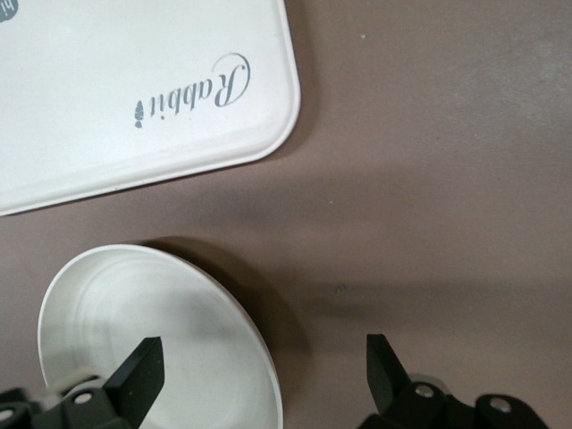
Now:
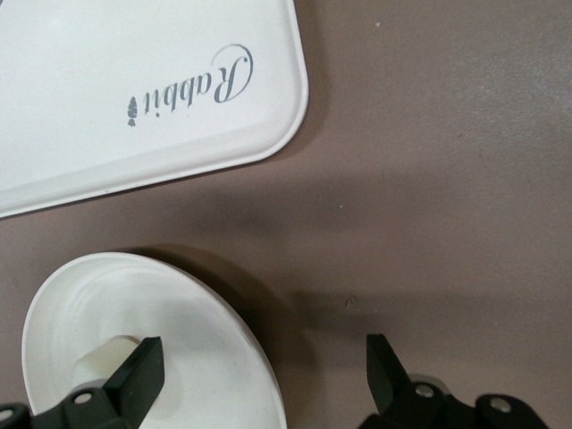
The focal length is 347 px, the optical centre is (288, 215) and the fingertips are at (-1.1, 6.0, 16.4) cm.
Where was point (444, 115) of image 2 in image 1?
[423, 119]
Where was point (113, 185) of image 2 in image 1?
[122, 182]
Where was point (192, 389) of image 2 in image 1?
[195, 370]
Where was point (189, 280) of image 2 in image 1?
[194, 271]
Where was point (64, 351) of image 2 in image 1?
[77, 337]
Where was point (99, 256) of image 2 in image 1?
[109, 248]
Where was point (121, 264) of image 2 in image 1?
[130, 255]
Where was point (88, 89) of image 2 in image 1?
[98, 93]
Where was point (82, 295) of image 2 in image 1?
[93, 285]
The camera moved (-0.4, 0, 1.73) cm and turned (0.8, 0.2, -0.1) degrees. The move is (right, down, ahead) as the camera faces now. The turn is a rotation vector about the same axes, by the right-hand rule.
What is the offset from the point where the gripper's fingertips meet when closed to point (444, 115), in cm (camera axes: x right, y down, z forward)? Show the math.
Same point in image 1: (423, 119)
Lens distortion: small
Corrected for the turn = (423, 119) rotated by (-0.8, -0.2, 0.1) degrees = (421, 125)
Disparity in x = 421 - 444 = -23 px
Pixels from centre = 421 - 288 = 133 px
Depth = (focal length * move right - pixels from centre * move ahead) / disparity = (347 * (-0.4) - 133 * 1.73) / (-23) = (-138.8 - 230.09) / (-23) = -368.89 / (-23) = 16.0 cm
Right of the camera = (x - centre x) * depth / focal length = (444 - 288) * 16.0 / 347 = 7.2 cm
Down from the camera = (y - centre y) * depth / focal length = (115 - 215) * 16.0 / 347 = -4.6 cm
Offset = (right, down, depth) - fingertips = (7.2, -4.6, 16.0) - (-1.1, 6.0, 16.4) = (8.3, -10.6, -0.4) cm
Would the fingertips close on that exact spot? no
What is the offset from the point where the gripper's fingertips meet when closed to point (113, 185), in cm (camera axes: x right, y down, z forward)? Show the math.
Same point in image 1: (122, 182)
Lens distortion: small
Corrected for the turn = (122, 182) rotated by (-0.8, -0.2, 0.1) degrees = (121, 187)
Disparity in x = 121 - 113 = 8 px, too small to triangulate
Depth by eye ≈ 21.2 cm
Right of the camera = (x - centre x) * depth / focal length = (113 - 288) * 21.2 / 347 = -10.7 cm
Down from the camera = (y - centre y) * depth / focal length = (185 - 215) * 21.2 / 347 = -1.8 cm
Offset = (right, down, depth) - fingertips = (-10.7, -1.8, 21.2) - (-1.1, 6.0, 16.4) = (-9.6, -7.8, 4.8) cm
Would the fingertips close on that exact spot? no
